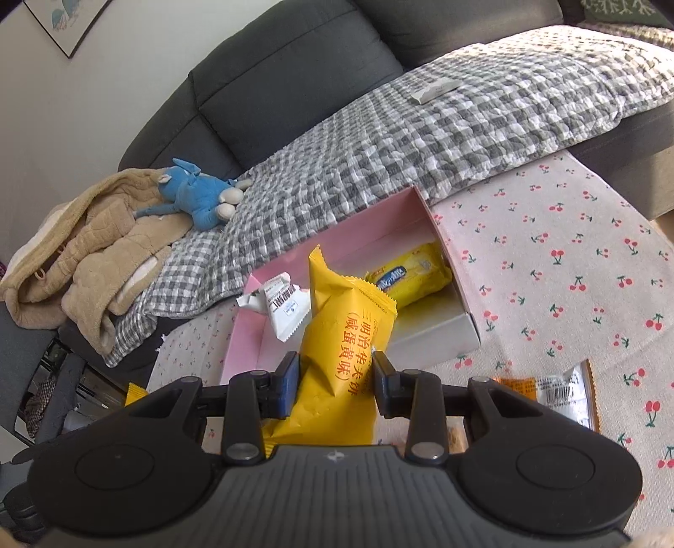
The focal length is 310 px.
At what distance from the camera does the orange-and-silver packet located at <548, 390> appear? No need to be exact. Approximately 6 inches.
Compare the depth of the cherry-print tablecloth located at <569, 253> and the point at <114, 200>. Which is farther? My answer is the point at <114, 200>.
i need the depth for the point at <251, 55>
No need to be exact. I'd say 28 inches.
Judge whether the point at <458, 377> lies more than 4.2 inches away from the camera. yep
